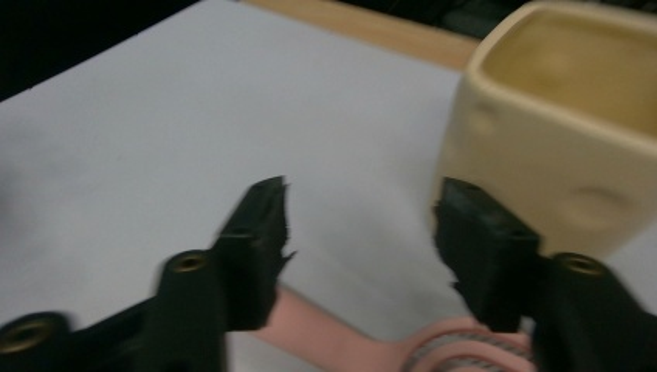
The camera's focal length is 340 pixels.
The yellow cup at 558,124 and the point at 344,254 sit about 0.130 metres from each other.
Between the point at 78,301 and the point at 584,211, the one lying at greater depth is the point at 78,301.
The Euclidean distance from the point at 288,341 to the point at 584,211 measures 0.130 metres.
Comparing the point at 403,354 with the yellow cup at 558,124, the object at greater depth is the point at 403,354.
